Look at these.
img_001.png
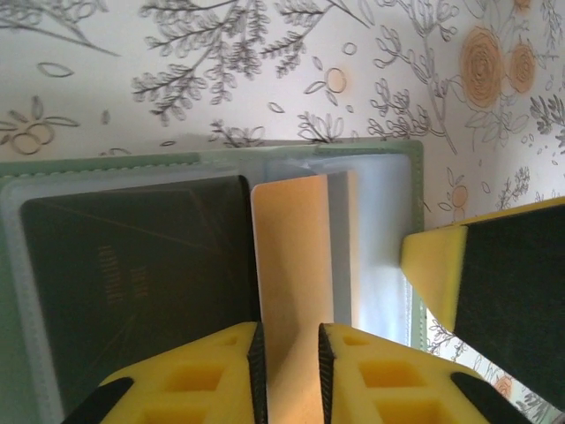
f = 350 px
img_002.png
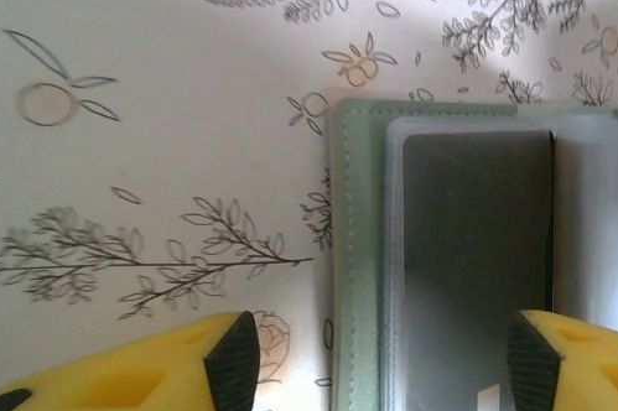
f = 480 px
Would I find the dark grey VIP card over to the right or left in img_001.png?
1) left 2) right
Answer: 1
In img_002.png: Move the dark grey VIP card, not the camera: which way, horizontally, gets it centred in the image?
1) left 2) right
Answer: 1
